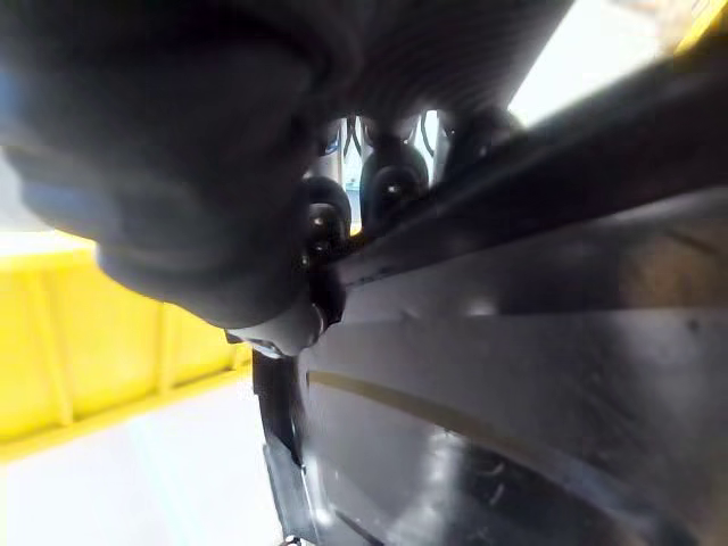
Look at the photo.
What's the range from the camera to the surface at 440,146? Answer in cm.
10 cm.

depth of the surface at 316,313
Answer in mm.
112 mm.

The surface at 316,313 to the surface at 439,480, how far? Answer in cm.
7 cm.

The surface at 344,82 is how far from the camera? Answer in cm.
6 cm.

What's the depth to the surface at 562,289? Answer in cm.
7 cm.

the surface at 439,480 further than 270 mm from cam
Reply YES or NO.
NO.

